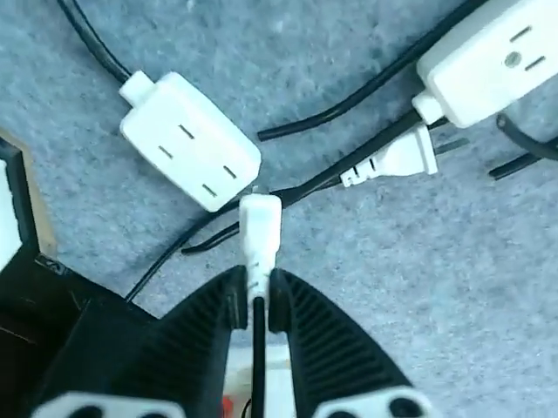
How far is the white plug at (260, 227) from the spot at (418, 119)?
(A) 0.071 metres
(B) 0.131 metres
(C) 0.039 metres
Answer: (A)
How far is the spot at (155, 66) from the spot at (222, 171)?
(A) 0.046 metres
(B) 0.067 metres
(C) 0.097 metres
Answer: (A)
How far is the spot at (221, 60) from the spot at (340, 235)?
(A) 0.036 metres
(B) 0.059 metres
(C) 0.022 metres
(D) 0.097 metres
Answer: (D)
